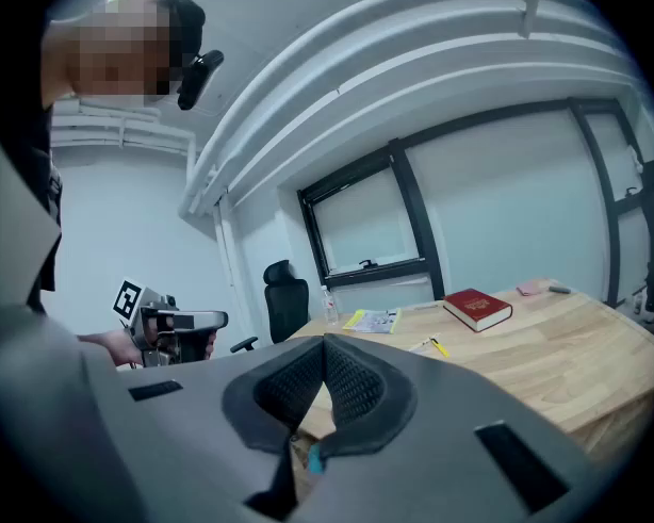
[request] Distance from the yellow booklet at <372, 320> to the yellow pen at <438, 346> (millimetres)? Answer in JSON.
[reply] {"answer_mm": 370}
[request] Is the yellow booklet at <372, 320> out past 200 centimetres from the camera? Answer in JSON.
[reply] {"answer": false}
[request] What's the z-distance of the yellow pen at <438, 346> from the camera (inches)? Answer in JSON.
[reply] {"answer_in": 17.3}
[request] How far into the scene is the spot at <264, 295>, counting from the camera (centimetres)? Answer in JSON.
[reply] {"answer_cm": 141.3}
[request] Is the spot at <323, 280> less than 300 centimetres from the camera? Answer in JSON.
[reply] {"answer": true}
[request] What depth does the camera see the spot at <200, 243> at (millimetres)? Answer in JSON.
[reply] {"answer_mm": 1450}
